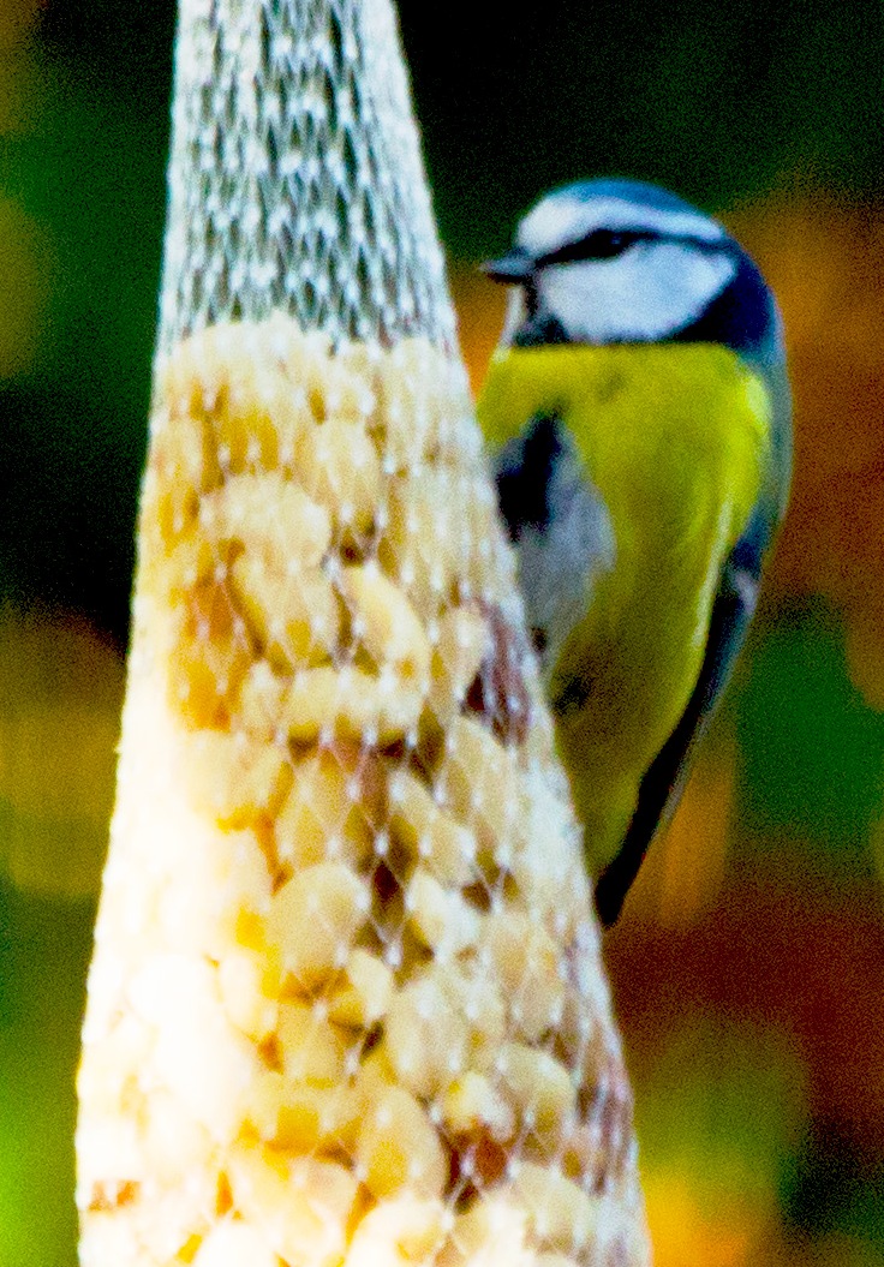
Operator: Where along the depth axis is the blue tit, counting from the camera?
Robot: about 23.8 cm
